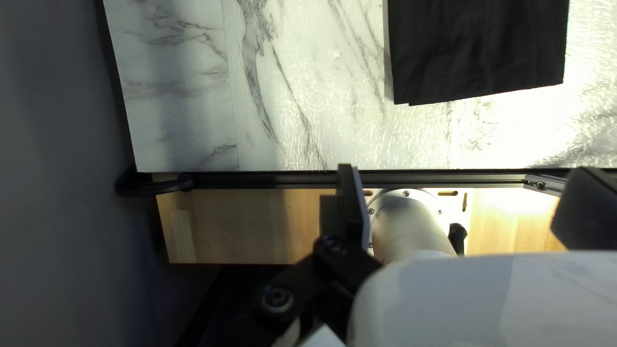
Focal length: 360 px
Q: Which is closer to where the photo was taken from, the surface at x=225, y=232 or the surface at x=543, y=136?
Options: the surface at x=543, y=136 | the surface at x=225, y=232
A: the surface at x=543, y=136
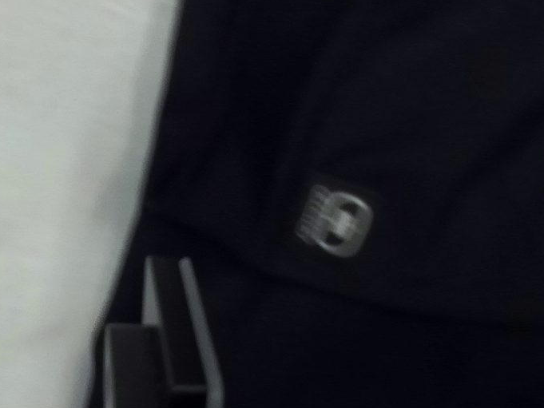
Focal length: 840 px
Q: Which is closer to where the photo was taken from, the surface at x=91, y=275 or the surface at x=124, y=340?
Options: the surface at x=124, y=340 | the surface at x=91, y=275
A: the surface at x=124, y=340
